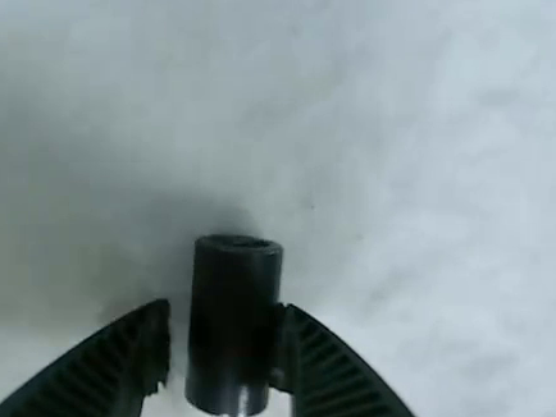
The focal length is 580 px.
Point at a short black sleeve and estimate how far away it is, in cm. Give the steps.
Position in the image: (233, 315)
Endpoints: (190, 323), (276, 329)
Size in the image = √((276 − 190)² + (329 − 323)²) = 86 px
Real size ≈ 1.8 cm
Depth = focal length × real size ÷ size in the image = 580 × 1.8 ÷ 86 = 12.1 cm
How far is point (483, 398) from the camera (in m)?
0.161
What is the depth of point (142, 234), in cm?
14.1
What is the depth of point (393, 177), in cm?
14.7
